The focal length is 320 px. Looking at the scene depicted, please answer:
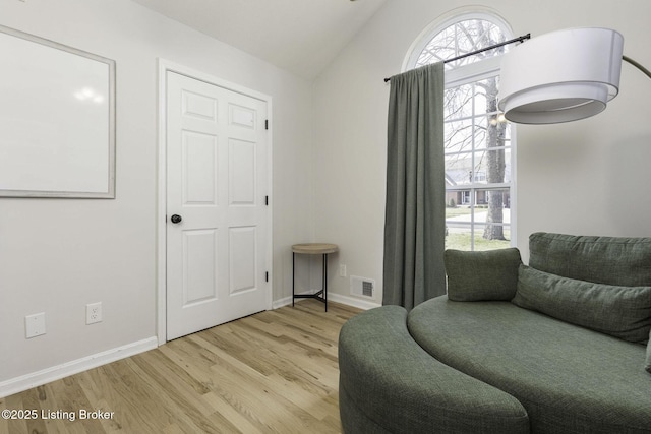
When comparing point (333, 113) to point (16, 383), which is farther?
point (333, 113)

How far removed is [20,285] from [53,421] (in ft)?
2.58

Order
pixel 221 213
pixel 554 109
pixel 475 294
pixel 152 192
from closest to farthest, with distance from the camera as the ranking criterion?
pixel 554 109, pixel 475 294, pixel 152 192, pixel 221 213

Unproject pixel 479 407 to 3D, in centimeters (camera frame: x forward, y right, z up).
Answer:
(97, 47, -58)

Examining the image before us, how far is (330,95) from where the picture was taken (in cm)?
349

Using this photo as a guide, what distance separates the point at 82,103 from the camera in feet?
6.60

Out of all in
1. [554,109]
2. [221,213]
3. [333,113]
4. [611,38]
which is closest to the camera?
[611,38]

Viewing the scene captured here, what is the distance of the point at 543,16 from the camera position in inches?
86.3

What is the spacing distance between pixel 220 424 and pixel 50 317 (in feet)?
4.20

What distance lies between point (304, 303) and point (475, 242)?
5.94 feet

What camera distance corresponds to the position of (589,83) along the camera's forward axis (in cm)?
119

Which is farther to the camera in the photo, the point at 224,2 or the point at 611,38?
the point at 224,2

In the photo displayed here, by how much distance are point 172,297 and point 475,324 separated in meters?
2.14

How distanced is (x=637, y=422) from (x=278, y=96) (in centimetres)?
331

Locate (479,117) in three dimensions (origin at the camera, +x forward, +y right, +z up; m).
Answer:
(2.64, 1.28, 0.83)

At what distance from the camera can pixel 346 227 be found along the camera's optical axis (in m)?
3.37

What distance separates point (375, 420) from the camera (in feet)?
3.76

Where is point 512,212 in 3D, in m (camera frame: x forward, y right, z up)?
(2.44, 1.43, 0.03)

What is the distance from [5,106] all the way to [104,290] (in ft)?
3.93

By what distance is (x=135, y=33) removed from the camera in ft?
7.38

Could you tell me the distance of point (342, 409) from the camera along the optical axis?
1.39m

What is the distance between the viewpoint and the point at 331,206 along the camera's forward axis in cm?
350

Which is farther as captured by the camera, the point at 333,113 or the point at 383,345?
the point at 333,113
